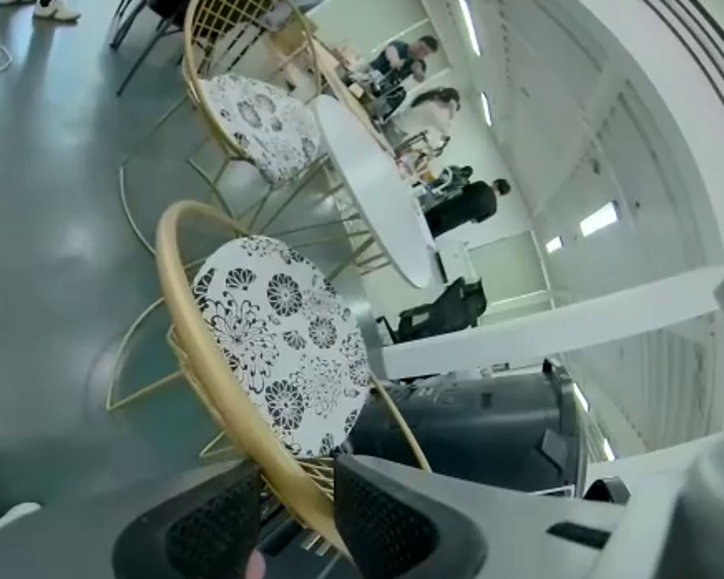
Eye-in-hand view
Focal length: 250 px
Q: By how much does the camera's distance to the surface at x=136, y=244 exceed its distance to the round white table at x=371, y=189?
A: 11.0 cm.
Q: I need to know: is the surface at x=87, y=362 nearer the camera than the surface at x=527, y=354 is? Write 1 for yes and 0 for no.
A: 1
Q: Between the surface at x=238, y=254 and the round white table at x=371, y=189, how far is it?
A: 27.9 cm.
